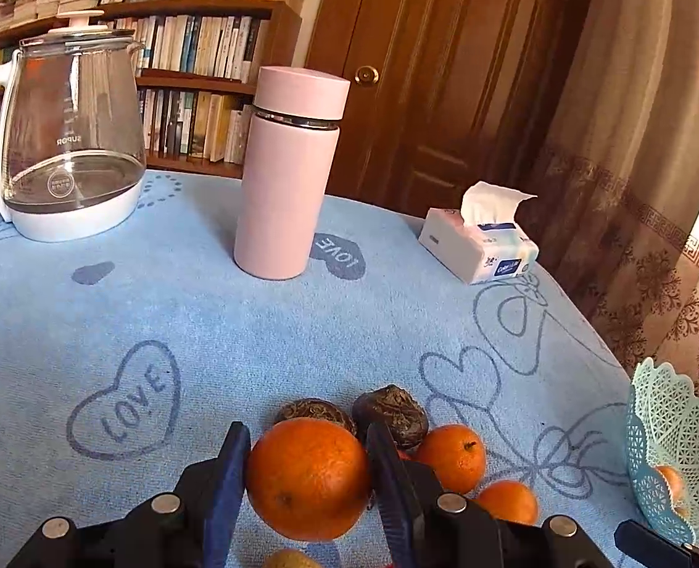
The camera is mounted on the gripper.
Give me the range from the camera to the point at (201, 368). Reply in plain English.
Seen from the camera, the point at (201, 368) lies at a depth of 7.9 inches.

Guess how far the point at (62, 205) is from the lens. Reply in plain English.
Relative to the camera, the point at (62, 205) sits at a depth of 9.5 inches.

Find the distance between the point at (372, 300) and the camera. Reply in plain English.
The estimated depth of the point at (372, 300) from the camera is 12.1 inches.

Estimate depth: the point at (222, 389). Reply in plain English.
The photo places the point at (222, 389) at a depth of 7.6 inches.

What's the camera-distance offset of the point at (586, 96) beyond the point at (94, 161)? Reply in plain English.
The difference in camera distance, the point at (586, 96) minus the point at (94, 161), is 20.8 inches.

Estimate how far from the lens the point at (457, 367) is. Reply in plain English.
The point at (457, 367) is at a depth of 10.5 inches.

